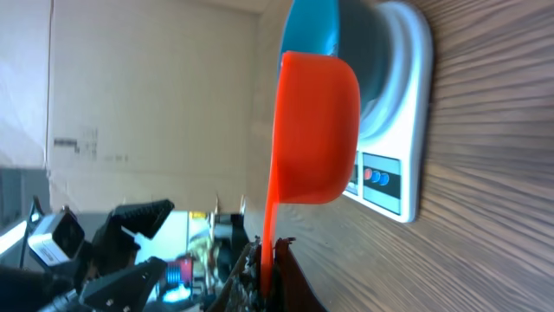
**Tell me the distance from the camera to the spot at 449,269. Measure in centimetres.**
Around 23.2 centimetres

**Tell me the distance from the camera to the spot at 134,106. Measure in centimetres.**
Around 99.4 centimetres

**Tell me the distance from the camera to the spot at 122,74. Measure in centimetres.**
Around 96.2 centimetres

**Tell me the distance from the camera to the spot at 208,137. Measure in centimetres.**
Around 107.0 centimetres

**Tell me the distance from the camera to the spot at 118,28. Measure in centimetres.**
Around 92.6 centimetres

